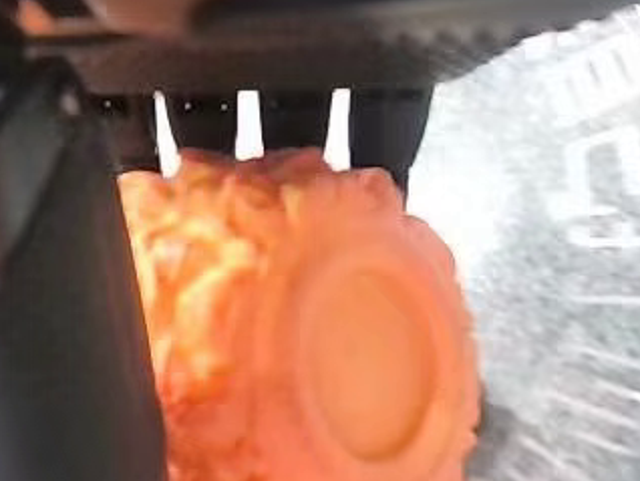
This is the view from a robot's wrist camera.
Input: Now determine: point (286, 174) or point (610, 95), which is farther from the camera?
Output: Point (610, 95)
Input: Which of these is closer to the viewer: point (375, 248) or point (91, 216)?
Output: Point (91, 216)
Input: please estimate depth for point (274, 228)
Output: Roughly 87 millimeters
Input: Report the point-to-point distance between point (274, 228) and point (610, 95).
Output: Roughly 169 millimeters
Input: please estimate depth for point (441, 421)
Output: Roughly 100 millimeters
Input: Depth estimate for point (379, 204), please.
Output: Roughly 100 millimeters
